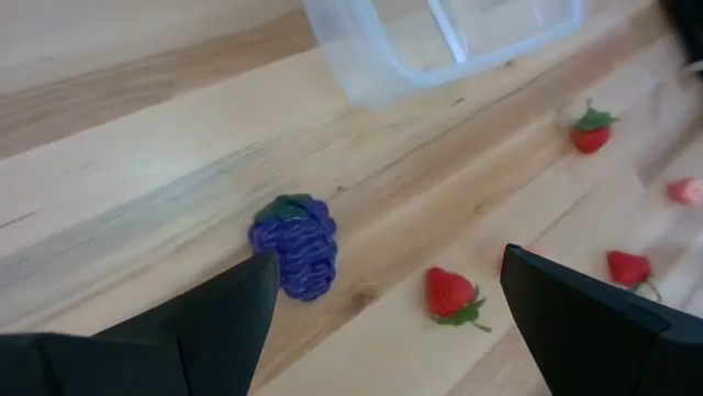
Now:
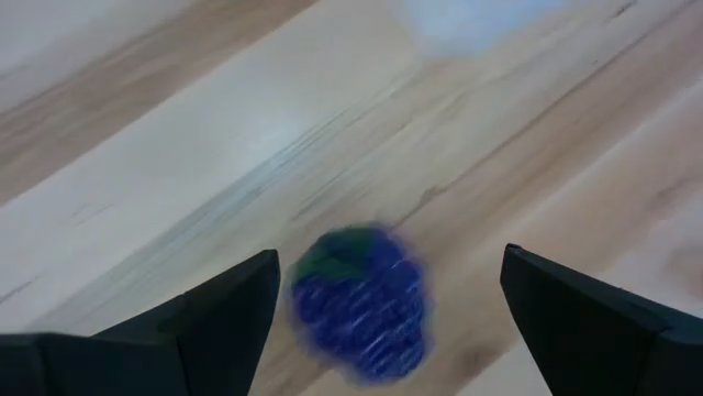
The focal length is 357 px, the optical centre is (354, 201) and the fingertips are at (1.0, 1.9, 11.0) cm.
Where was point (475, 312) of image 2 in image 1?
[364, 268]
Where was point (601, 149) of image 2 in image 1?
[443, 177]
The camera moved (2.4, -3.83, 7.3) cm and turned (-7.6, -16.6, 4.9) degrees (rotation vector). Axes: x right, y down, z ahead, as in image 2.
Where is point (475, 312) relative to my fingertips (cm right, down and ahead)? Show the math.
Same point in image 1: (364, 268)
Lens distortion: small
With the camera's turn undone = (364, 268) rotated by (7.6, 16.6, -4.9) degrees = (474, 216)
Parallax in y = 216 - 312 = -96 px
Pixels from centre = 216 - 201 = 15 px
Depth = (focal length * move down - pixels from centre * move ahead) / parallax = (357 * (-3.83) - 15 * 7.3) / (-96) = (-1367.31 - 109.5) / (-96) = -1476.81 / (-96) = 15.4 cm
Right of the camera = (x - centre x) * depth / focal length = (475 - 354) * 15.4 / 357 = 5.2 cm
Down from the camera = (y - centre y) * depth / focal length = (312 - 201) * 15.4 / 357 = 4.8 cm
From the fingertips = (right, down, depth) - fingertips = (5.2, 4.8, 15.4) - (1.0, 1.9, 11.0) = (4.2, 2.9, 4.4) cm
Between the fingers? no
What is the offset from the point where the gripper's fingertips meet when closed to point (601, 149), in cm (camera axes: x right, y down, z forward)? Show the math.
Same point in image 1: (443, 177)
Lens distortion: small
With the camera's turn undone = (443, 177) rotated by (7.6, 16.6, -4.9) degrees = (563, 109)
Parallax in y = 109 - 149 = -40 px
Pixels from centre = 109 - 201 = -92 px
Depth = (focal length * move down - pixels from centre * move ahead) / parallax = (357 * (-3.83) - (-92) * 7.3) / (-40) = (-1367.31 - (-671.6)) / (-40) = -695.71 / (-40) = 17.4 cm
Right of the camera ~ 12.2 cm
Down from the camera ~ -2.6 cm
From the fingertips = (right, down, depth) - fingertips = (12.2, -2.6, 17.4) - (1.0, 1.9, 11.0) = (11.2, -4.5, 6.4) cm
Between the fingers? no
